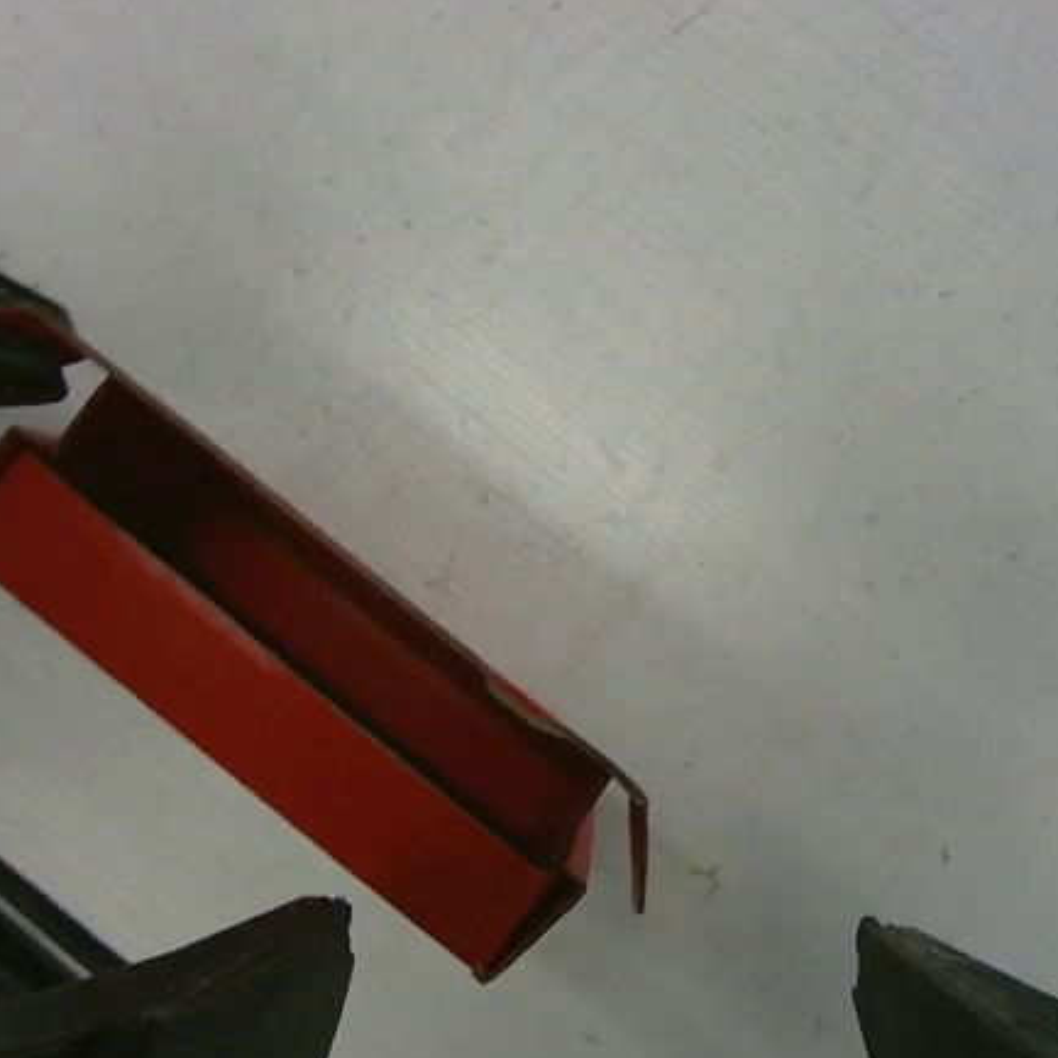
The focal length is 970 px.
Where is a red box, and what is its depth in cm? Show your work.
Position in the image: (423, 829)
Edge pixels: (8, 430), (577, 896)
Size in pixels = √((577 - 8)² + (896 - 430)²) = 735 px
Real size ≈ 13.0 cm
Depth = focal length × real size / size in pixels = 970 × 13.0 / 735 = 17.2 cm
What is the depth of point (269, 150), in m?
0.251
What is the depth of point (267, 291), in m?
0.247
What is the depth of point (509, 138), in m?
0.251
